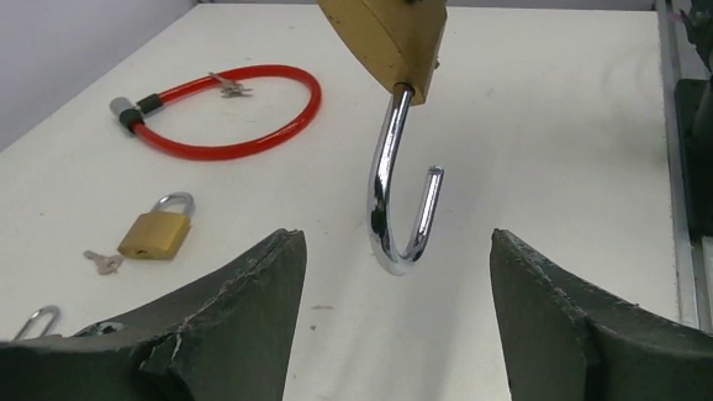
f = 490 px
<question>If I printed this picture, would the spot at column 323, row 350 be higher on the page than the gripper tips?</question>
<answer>No</answer>
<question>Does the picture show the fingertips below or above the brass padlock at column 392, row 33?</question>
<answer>Below</answer>
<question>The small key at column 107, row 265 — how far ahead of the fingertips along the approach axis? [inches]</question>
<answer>~4.8 inches</answer>
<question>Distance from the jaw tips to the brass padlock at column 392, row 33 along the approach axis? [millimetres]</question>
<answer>~59 millimetres</answer>
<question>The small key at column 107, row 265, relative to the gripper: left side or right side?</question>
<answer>Left</answer>
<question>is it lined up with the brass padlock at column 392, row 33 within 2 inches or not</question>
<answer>Yes</answer>
